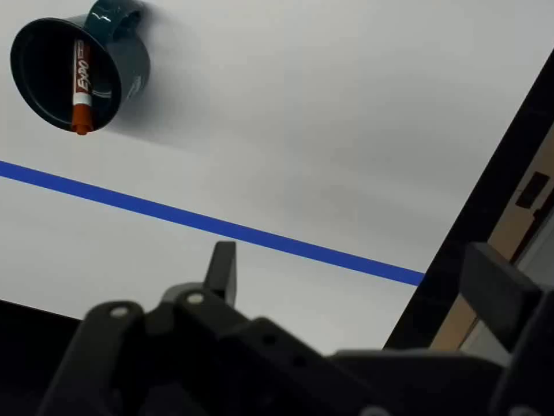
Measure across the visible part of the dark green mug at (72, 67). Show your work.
True size ≈ 12.9 cm
Edge pixels: (13, 75), (149, 58)
Size in pixels = sqrt((149 - 13)^2 + (75 - 58)^2) = 137 px
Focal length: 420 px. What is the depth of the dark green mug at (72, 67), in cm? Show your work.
Depth = focal length * true size / size in pixels = 420 * 12.9 / 137 = 39.5 cm
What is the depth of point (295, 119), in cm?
48.0
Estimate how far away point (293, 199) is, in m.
0.533
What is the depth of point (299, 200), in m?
0.532
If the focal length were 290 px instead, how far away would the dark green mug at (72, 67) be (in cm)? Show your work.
Depth = focal length * true size / size in pixels = 290 * 12.9 / 137 = 27.3 cm
